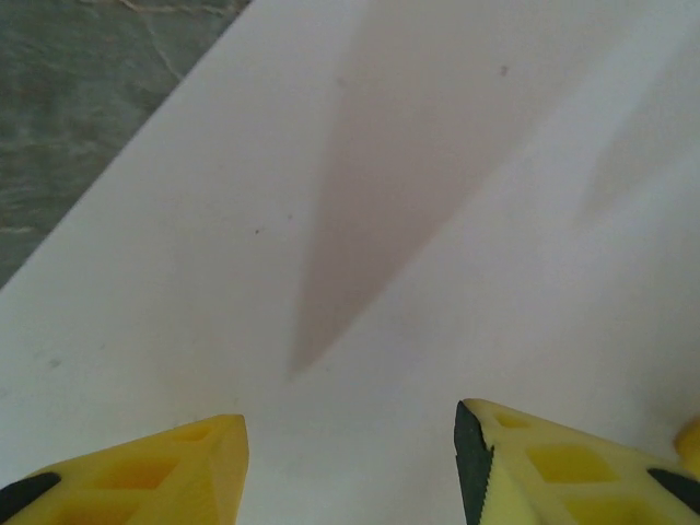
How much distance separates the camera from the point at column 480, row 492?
approximately 76mm

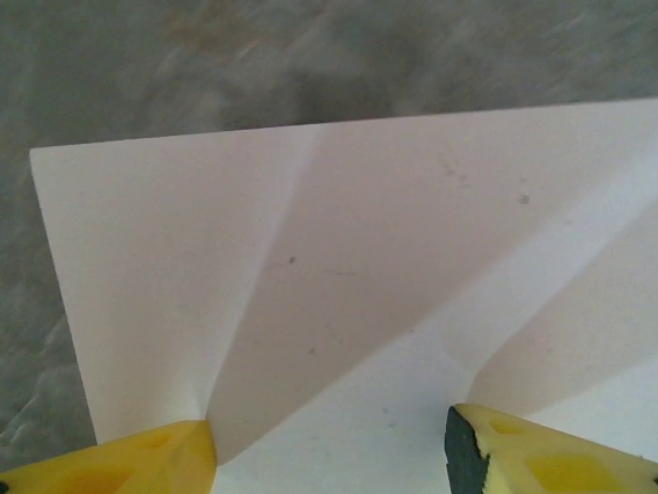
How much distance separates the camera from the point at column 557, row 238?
approximately 85mm

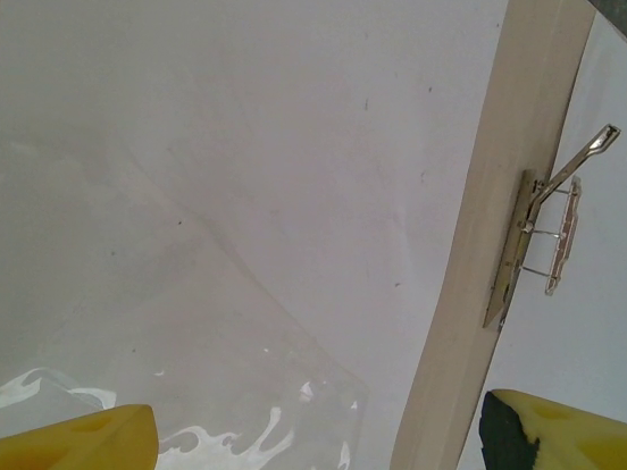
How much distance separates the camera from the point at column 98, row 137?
approximately 157mm

